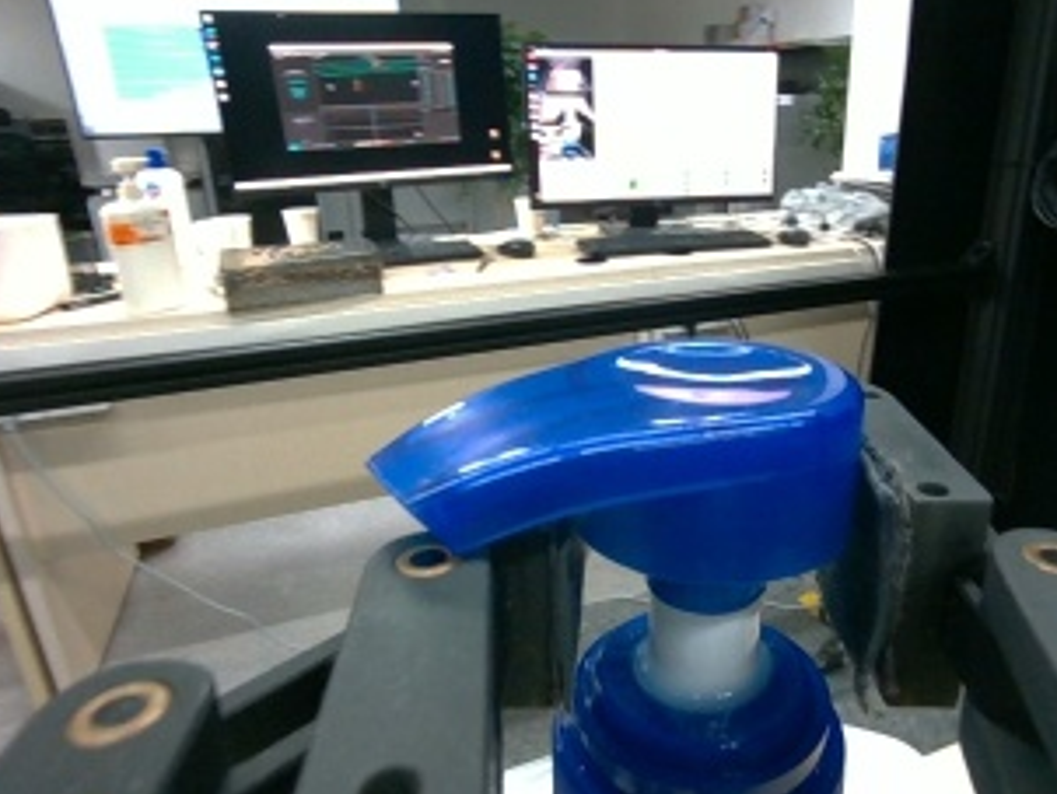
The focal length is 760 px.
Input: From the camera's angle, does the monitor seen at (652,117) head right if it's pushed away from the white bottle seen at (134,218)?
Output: Yes
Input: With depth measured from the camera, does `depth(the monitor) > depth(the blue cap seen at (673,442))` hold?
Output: Yes
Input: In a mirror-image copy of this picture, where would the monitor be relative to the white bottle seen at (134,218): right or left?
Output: Left
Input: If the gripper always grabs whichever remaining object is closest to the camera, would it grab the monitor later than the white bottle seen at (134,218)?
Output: Yes
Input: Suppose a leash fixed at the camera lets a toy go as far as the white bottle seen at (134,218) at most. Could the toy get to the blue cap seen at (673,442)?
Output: Yes
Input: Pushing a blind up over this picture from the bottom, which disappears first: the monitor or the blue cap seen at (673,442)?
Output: The blue cap
